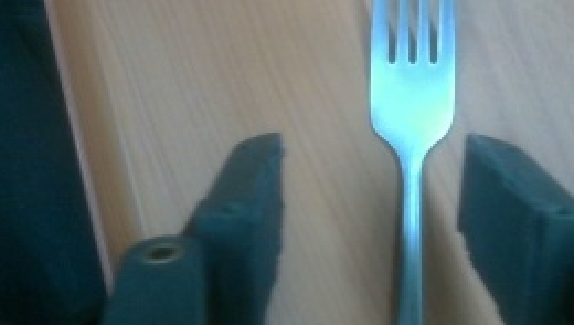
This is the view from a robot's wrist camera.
Query: Pixel column 239, row 54 further away than pixel column 568, row 171? (Y/N)
Result: Y.
Query: Pixel column 405, row 189 further away than pixel column 32, row 127? (Y/N)
Result: N.
Query: Judging from the image, how far is pixel column 32, row 127 from pixel column 427, row 180, in centimetres? A rough figure will do. Answer in a sentence.
Result: The Euclidean distance from pixel column 32, row 127 to pixel column 427, row 180 measures 13 centimeters.
Query: Please determine how far apart pixel column 568, row 171 and pixel column 173, row 193 are. Measure in centimetres. A rough figure will do. Answer in a sentence.
Result: The vector from pixel column 568, row 171 to pixel column 173, row 193 has a length of 11 centimeters.
